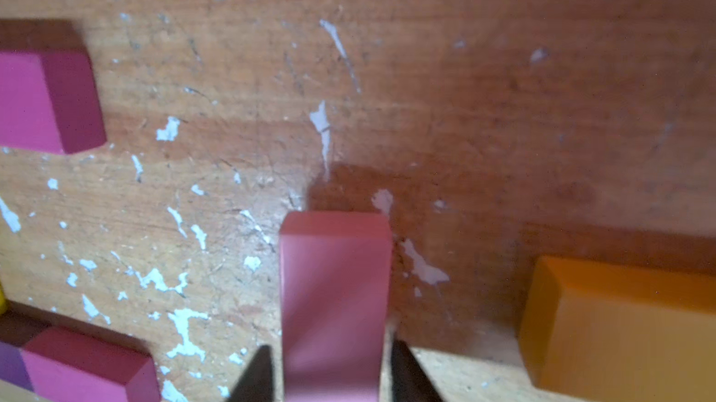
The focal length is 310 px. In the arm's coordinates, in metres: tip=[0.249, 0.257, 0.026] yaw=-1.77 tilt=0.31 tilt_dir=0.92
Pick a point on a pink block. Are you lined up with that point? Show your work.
Pink block: pixel (337, 247)
Spot straight below the gripper: (335, 362)
Offset right in the image ≈ 0.002 m
Offset up in the image ≈ 0.041 m
Image right, in the arm's axes = (cos(yaw), sin(yaw)) = (cos(-1.77), sin(-1.77)) = (-0.198, -0.980)
Image up, in the arm's axes = (-sin(yaw), cos(yaw)) = (0.980, -0.198)
Move = offset right · image right + offset up · image up = 0.002 · (-0.198, -0.980) + 0.041 · (0.980, -0.198) = (0.040, -0.010) m
New position = tip + move = (0.249, 0.257) + (0.040, -0.010) = (0.289, 0.247) m
Length of the move = √(0.040² + (-0.010)²) = 0.041 m
Lined up (within 0.02 m)? 0.041 ≥ 0.02, so no
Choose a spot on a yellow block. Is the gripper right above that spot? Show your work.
Yellow block: pixel (651, 341)
Spot straight below the gripper: (335, 362)
Offset right in the image ≈ 0.073 m
Offset up in the image ≈ 0.027 m
Image right, in the arm's axes = (cos(yaw), sin(yaw)) = (cos(-1.77), sin(-1.77)) = (-0.198, -0.980)
Image up, in the arm's axes = (-sin(yaw), cos(yaw)) = (0.980, -0.198)
Move = offset right · image right + offset up · image up = 0.073 · (-0.198, -0.980) + 0.027 · (0.980, -0.198) = (0.012, -0.077) m
New position = tip + move = (0.249, 0.257) + (0.012, -0.077) = (0.261, 0.180) m
Length of the move = √(0.012² + (-0.077)²) = 0.078 m
Lined up (within 0.02 m)? 0.078 ≥ 0.02, so no
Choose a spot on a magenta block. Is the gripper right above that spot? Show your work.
Magenta block: pixel (21, 100)
Spot straight below the gripper: (335, 362)
Offset right in the image ≈ -0.100 m
Offset up in the image ≈ 0.071 m
Image right, in the arm's axes = (cos(yaw), sin(yaw)) = (cos(-1.77), sin(-1.77)) = (-0.198, -0.980)
Image up, in the arm's axes = (-sin(yaw), cos(yaw)) = (0.980, -0.198)
Move = offset right · image right + offset up · image up = -0.100 · (-0.198, -0.980) + 0.071 · (0.980, -0.198) = (0.089, 0.084) m
New position = tip + move = (0.249, 0.257) + (0.089, 0.084) = (0.338, 0.341) m
Length of the move = √(0.089² + 0.084²) = 0.122 m
Lined up (within 0.02 m)? 0.122 ≥ 0.02, so no
